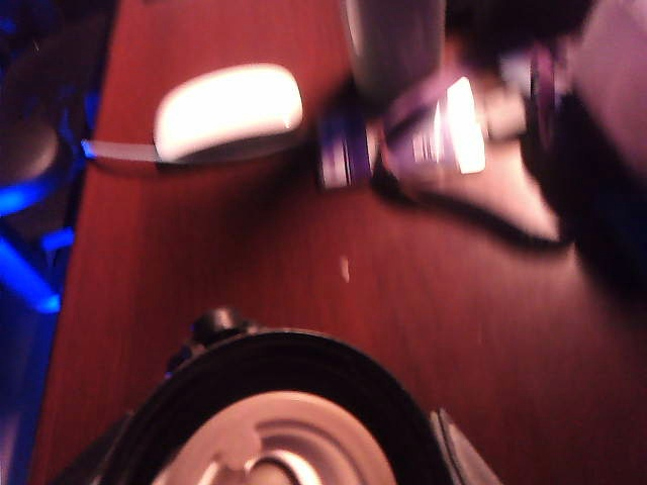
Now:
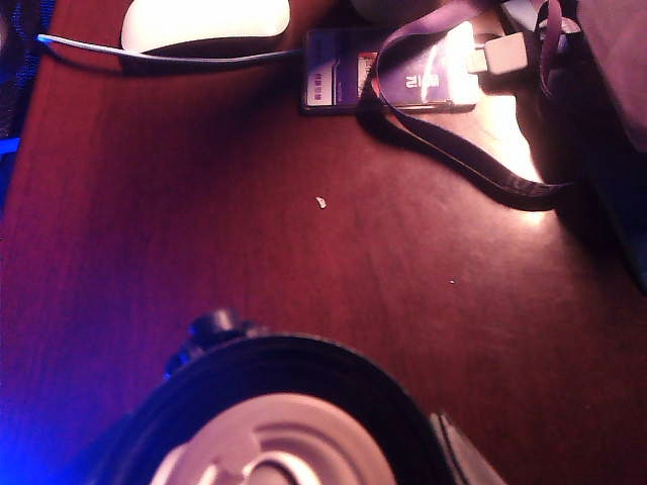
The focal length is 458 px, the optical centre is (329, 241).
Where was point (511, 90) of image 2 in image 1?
[514, 147]
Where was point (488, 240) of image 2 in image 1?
[510, 292]
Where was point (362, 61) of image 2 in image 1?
[371, 139]
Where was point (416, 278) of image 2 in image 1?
[442, 335]
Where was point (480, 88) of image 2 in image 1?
[486, 148]
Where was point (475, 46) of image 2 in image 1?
[477, 111]
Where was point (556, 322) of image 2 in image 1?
[589, 369]
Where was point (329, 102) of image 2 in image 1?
[344, 180]
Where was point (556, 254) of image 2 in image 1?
[580, 299]
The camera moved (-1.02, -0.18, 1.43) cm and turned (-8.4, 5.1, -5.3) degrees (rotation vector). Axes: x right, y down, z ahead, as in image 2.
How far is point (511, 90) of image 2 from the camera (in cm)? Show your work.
In image 1: (514, 147)
Lens distortion: small
Corrected for the turn = (514, 147) rotated by (8.4, -5.1, 5.3) degrees = (485, 95)
Parallax in x = 485 − 511 = -26 px
Pixels from centre = 485 − 329 = 156 px
Depth = (focal length × move right − pixels from centre × move ahead) / parallax = (458 × (-1.02) − 156 × 1.43) / (-26) = (-467.16 − 223.08) / (-26) = -690.24 / (-26) = 26.5 cm
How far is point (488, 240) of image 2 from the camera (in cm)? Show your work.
In image 1: (510, 292)
Lens distortion: small
Corrected for the turn = (510, 292) rotated by (8.4, -5.1, 5.3) degrees = (461, 238)
Parallax in x = 461 − 488 = -27 px
Pixels from centre = 461 − 329 = 132 px
Depth = (focal length × move right − pixels from centre × move ahead) / parallax = (458 × (-1.02) − 132 × 1.43) / (-27) = (-467.16 − 188.76) / (-27) = -655.92 / (-27) = 24.3 cm
